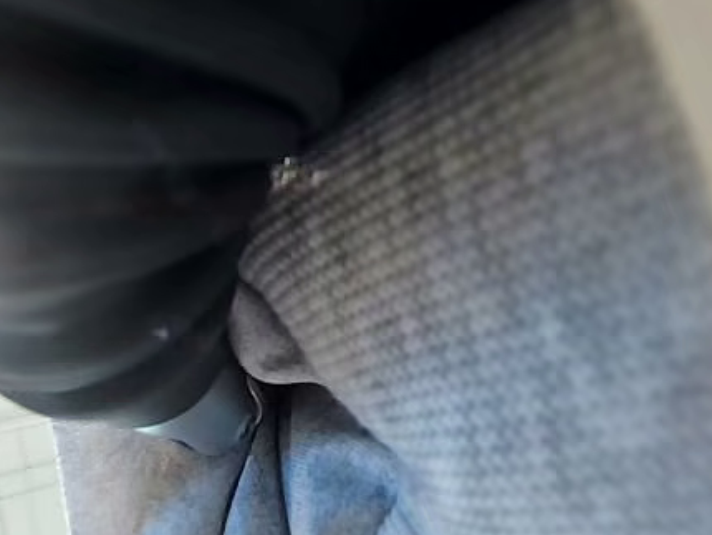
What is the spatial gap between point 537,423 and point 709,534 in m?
0.024

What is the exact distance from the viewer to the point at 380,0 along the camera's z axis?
67mm

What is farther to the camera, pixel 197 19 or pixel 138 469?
pixel 138 469

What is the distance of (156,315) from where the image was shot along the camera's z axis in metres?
0.074

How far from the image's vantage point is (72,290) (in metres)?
0.065

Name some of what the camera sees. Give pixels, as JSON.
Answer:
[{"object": "fabric", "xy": [510, 411]}]

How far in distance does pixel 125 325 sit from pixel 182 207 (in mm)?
19

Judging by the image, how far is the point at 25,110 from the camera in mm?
54

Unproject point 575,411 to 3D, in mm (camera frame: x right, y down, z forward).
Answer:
(29, 19, 70)

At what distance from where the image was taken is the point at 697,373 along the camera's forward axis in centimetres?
6.4

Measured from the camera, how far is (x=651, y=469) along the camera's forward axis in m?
0.067

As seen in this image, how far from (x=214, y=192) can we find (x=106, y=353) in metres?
0.028

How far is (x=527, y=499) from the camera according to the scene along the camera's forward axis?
0.239ft

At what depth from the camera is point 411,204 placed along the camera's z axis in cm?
7.5

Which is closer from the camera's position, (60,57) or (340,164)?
(60,57)

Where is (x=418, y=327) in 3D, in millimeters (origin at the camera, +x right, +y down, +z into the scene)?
(9, 9, 77)
